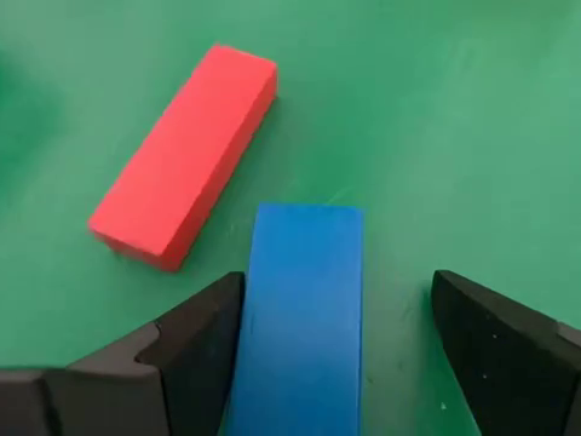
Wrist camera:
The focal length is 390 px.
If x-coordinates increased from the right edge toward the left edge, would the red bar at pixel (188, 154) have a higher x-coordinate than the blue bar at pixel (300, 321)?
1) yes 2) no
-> 1
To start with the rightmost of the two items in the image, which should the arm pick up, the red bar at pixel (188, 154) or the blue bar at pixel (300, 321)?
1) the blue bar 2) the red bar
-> 1
